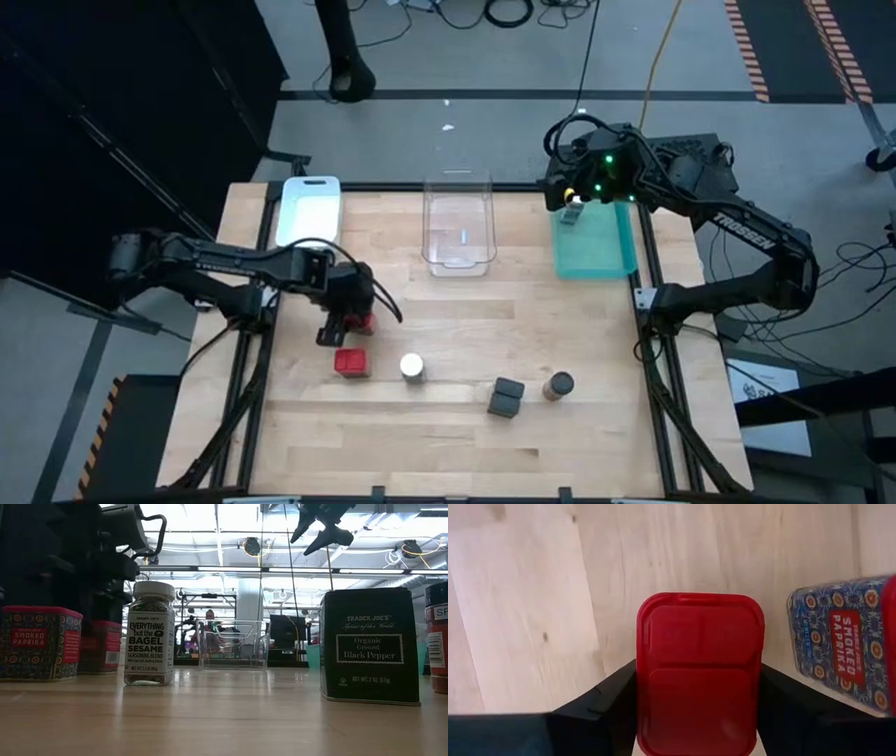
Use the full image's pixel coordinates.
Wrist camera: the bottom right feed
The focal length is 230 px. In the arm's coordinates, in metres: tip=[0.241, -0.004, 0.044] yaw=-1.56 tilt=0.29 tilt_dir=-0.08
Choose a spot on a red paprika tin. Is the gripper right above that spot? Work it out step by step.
Red paprika tin: pixel (698, 672)
Spot straight below the gripper: (694, 671)
Offset right in the picture ≈ -0.002 m
Offset up in the picture ≈ 0.006 m
Picture right, in the arm's axes = (cos(yaw), sin(yaw)) = (cos(-1.56), sin(-1.56)) = (0.011, -1.000)
Picture up, in the arm's axes = (-sin(yaw), cos(yaw)) = (1.000, 0.011)
Move = offset right × picture right + offset up × picture up = -0.002 × (0.011, -1.000) + 0.006 × (1.000, 0.011) = (0.006, 0.002) m
Target = tip + move = (0.241, -0.004) + (0.006, 0.002) = (0.247, -0.002) m
Distance to move = √(0.006² + 0.002²) = 0.006 m
Lined up (within 0.02 m)? 0.006 < 0.02, so yes
